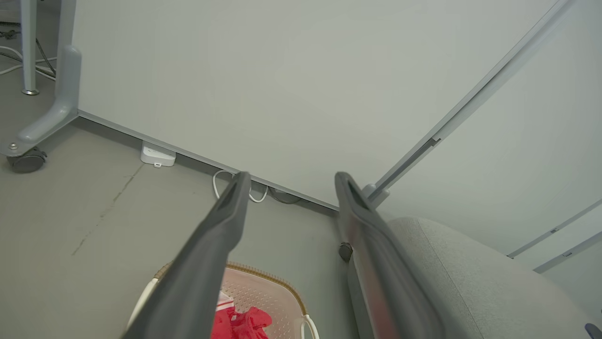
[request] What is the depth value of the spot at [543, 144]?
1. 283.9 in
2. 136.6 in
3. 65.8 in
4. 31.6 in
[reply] 4
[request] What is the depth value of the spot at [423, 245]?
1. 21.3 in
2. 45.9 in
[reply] 1
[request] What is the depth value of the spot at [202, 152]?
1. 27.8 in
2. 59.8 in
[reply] 1
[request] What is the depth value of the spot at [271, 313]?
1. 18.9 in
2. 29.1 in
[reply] 1
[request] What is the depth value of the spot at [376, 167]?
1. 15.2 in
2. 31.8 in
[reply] 2
